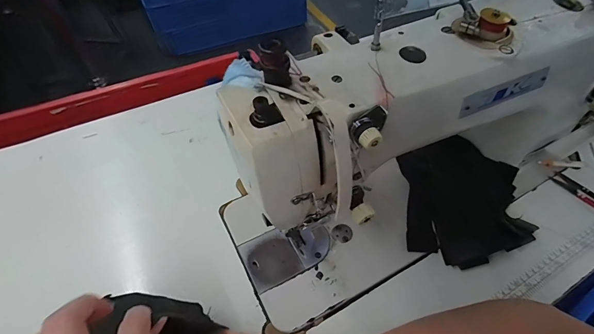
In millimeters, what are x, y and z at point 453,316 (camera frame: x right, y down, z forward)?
(138, 133, 294)

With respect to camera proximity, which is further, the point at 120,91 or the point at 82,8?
the point at 82,8

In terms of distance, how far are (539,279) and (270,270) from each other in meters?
0.305

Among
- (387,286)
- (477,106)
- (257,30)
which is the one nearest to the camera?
(477,106)

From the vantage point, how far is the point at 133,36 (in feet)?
6.981

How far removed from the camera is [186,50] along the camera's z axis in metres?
2.053

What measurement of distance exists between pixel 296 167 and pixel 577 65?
35.3cm

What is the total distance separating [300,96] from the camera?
23.3cm

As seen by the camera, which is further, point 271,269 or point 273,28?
point 273,28

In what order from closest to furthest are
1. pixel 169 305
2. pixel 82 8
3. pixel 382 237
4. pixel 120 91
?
pixel 169 305 < pixel 382 237 < pixel 120 91 < pixel 82 8

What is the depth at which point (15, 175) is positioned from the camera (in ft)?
1.675

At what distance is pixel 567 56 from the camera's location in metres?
0.321

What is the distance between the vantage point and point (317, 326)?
1.159ft

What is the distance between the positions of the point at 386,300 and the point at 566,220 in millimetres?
263

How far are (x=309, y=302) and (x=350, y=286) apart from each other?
47 mm

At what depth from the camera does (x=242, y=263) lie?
1.314 feet

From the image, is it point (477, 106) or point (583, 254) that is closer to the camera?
point (477, 106)

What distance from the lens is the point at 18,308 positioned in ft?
1.354

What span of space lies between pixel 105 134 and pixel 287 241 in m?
0.324

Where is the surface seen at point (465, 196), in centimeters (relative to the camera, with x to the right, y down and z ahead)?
(21.5, 3.8, 42.5)

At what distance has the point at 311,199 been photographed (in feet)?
0.887

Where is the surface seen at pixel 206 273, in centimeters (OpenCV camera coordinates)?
(-9.8, 11.9, 40.7)

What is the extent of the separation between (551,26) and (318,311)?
0.353 m
